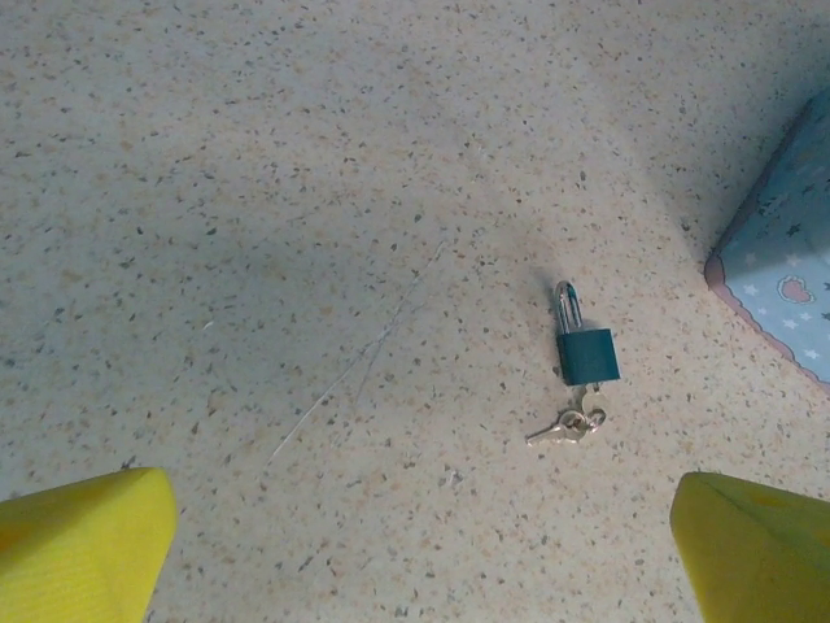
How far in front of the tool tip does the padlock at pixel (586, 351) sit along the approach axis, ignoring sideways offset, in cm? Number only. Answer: 13.2
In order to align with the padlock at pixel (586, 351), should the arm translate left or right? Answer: right
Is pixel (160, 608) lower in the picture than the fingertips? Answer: Yes
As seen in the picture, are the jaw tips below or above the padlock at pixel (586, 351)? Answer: Below
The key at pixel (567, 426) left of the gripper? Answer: No
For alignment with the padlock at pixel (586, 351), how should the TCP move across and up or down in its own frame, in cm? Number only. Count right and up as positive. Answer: (7.5, -4.9)
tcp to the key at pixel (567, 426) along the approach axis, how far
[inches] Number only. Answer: 4.6
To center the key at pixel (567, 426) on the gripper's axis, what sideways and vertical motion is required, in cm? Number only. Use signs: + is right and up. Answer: (6.7, -8.1)
